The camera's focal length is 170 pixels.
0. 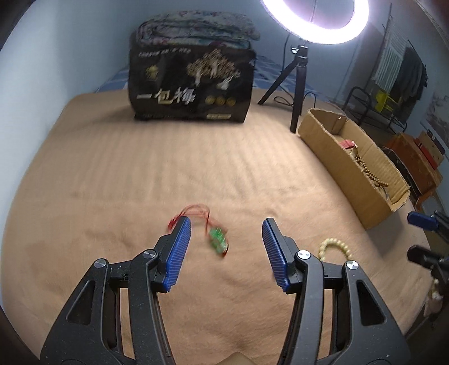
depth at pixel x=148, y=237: 17 centimeters.
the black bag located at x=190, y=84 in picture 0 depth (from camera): 28 centimeters.
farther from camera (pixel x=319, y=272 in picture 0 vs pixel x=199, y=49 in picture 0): Pixel x=199, y=49 in picture 0.
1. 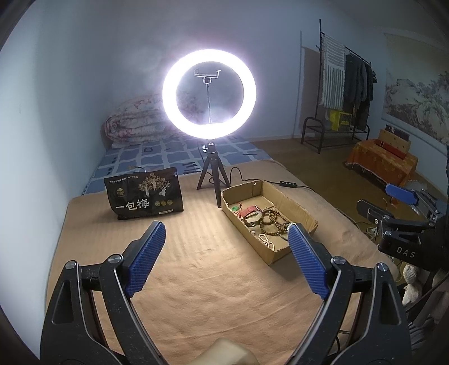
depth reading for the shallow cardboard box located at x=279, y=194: 52 centimeters.
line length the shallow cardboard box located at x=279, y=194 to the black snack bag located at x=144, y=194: 42 centimeters.
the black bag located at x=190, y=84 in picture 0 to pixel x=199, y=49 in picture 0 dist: 7 centimeters.
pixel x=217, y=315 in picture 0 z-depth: 13 centimeters.
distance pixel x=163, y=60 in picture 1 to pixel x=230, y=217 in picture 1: 145 centimeters.
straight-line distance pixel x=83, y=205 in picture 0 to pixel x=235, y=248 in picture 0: 20 centimeters.
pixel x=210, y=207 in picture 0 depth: 21 centimeters.
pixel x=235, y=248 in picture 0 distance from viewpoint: 18 centimeters.
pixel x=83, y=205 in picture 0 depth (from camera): 17 centimeters.
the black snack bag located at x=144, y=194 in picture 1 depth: 48 centimeters.
